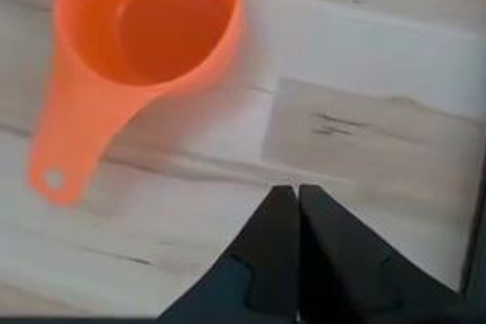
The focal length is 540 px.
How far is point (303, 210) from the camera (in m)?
0.09
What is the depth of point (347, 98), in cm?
27.6
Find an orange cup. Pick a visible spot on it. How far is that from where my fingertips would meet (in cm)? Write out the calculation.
Where the fingertips would meet: at (292, 211), depth ≈ 10.9 cm
Orange cup: at (146, 5), depth ≈ 28.5 cm
Forward = object depth - fingertip depth = 28.5 - 10.9 = 17.6 cm
Right of the fingertips ≈ -6.1 cm
Down from the fingertips ≈ -7.9 cm
Straight-line distance = √(forward² + right² + down²) = √(17.6² + (-6.1)² + (-7.9)²) = 20.2 cm
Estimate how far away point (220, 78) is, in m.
0.28
